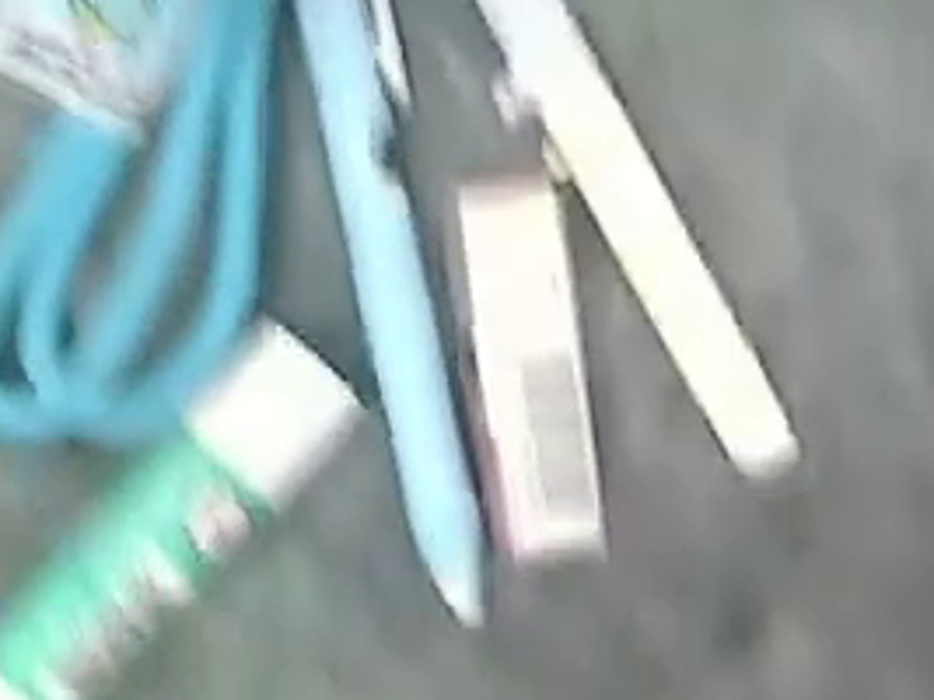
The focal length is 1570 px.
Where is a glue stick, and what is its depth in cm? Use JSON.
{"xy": [12, 698], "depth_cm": 23.9}
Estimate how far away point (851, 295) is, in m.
0.271
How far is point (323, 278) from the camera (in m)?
0.258
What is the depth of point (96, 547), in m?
0.241
